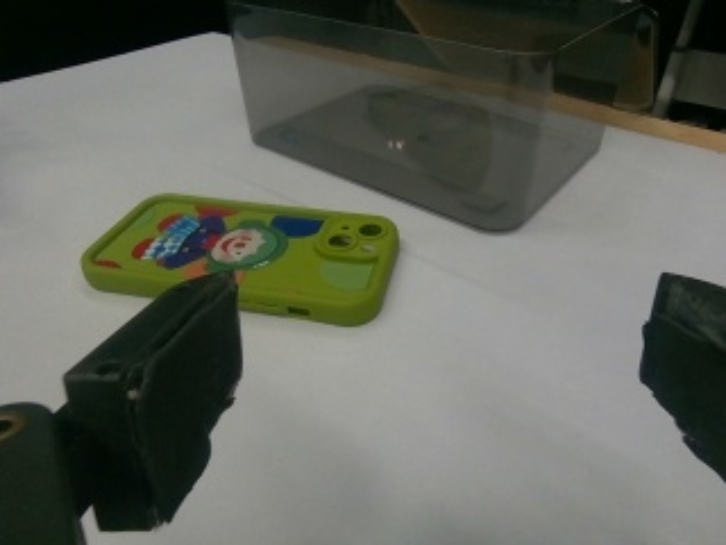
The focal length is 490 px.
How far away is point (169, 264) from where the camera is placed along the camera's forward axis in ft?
0.818

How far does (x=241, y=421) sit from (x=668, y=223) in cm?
25.7

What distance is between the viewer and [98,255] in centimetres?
25.7

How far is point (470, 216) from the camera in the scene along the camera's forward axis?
0.276m

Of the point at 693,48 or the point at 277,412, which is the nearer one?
the point at 277,412

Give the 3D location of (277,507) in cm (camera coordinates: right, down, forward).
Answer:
(-2.8, 7.8, 16.4)

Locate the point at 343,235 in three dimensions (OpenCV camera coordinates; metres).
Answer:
(-0.010, -0.020, 0.260)

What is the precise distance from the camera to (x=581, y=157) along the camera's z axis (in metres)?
0.322

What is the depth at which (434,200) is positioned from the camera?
28.8cm

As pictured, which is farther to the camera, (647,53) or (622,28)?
(647,53)

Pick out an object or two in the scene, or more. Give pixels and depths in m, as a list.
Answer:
- phone (243, 257): 0.251 m
- box (434, 103): 0.254 m

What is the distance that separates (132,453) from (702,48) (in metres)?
1.724

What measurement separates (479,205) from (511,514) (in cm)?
16.2

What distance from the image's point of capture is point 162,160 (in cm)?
36.3

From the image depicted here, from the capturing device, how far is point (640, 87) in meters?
0.393

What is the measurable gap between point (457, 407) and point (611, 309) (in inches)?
3.76

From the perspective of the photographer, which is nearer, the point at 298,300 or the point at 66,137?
the point at 298,300

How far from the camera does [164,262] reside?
251mm
